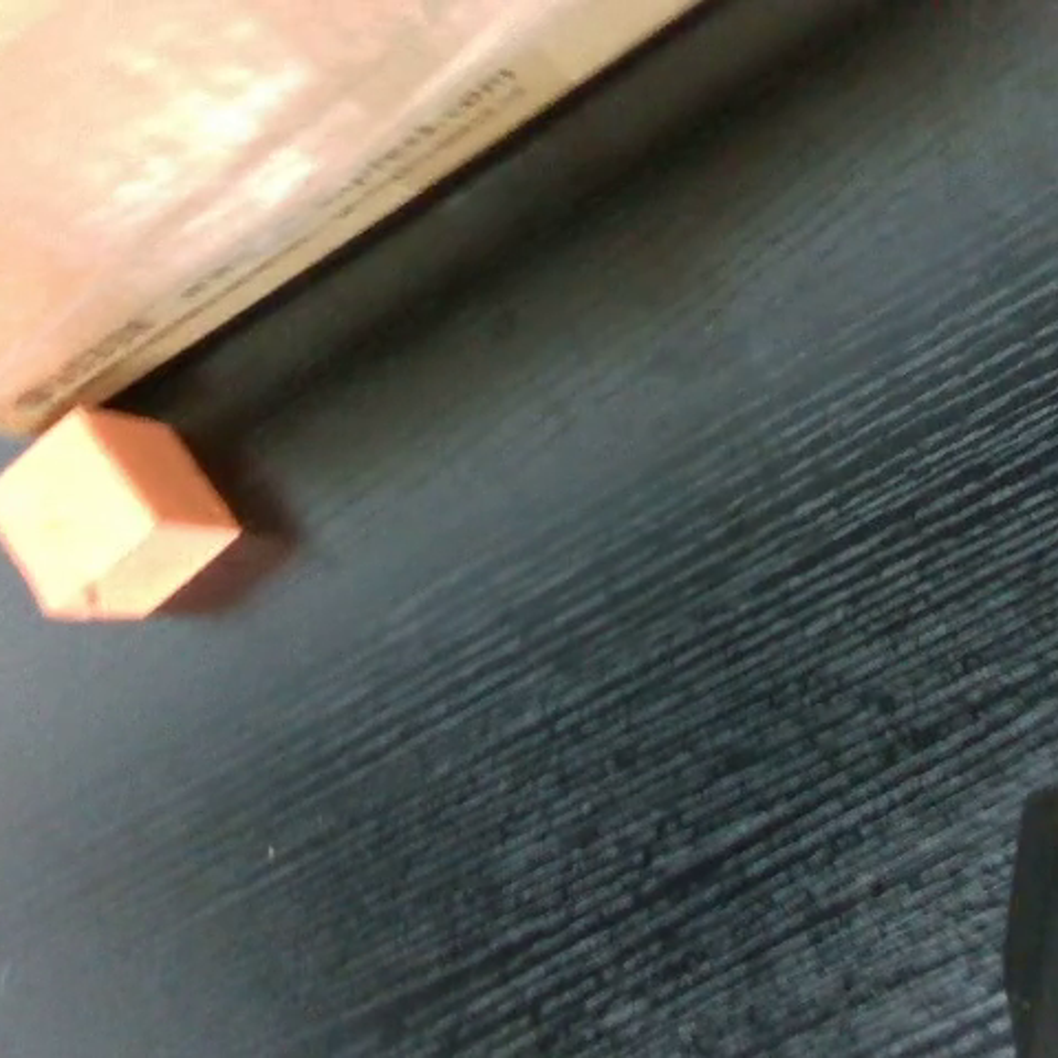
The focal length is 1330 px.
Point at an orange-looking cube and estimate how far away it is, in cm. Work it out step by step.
Location: (109, 514)
Opposite edges: (43, 435), (168, 600)
Apparent span = √((168 − 43)² + (600 − 435)²) = 207 px
Physical span ≈ 5.2 cm
Distance from the camera = focal length × physical span ÷ apparent span = 1330 × 5.2 ÷ 207 = 33.4 cm
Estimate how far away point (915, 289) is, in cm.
29.2
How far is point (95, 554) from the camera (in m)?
0.31
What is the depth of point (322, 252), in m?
0.33
